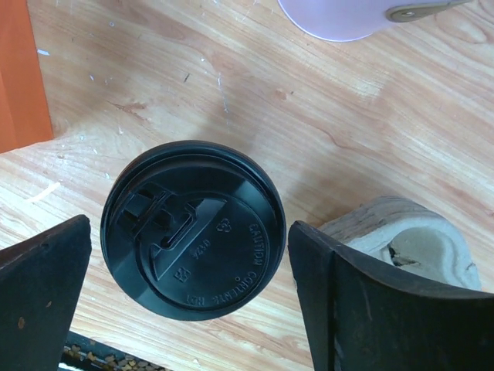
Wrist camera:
[INFO] breadth of the black lid: 7.7 centimeters.
[INFO] the black lid z distance from camera: 13.4 centimeters.
